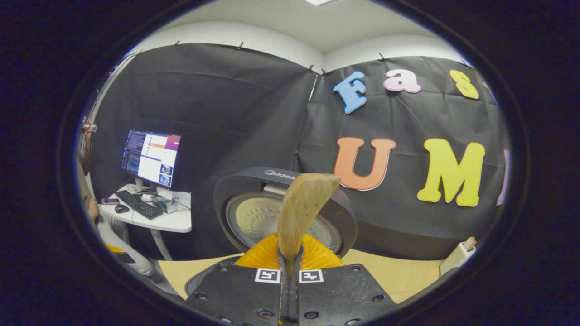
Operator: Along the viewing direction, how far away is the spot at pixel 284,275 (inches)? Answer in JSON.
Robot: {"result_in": 2.8}
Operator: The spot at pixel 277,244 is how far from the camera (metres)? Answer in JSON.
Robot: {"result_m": 0.112}
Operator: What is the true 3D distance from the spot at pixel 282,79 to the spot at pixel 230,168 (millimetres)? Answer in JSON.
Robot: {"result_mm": 800}
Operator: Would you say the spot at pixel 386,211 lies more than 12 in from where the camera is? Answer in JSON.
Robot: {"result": true}
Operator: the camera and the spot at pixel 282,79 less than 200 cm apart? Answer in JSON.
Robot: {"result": true}
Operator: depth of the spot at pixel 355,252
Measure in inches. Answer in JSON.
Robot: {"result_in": 22.9}
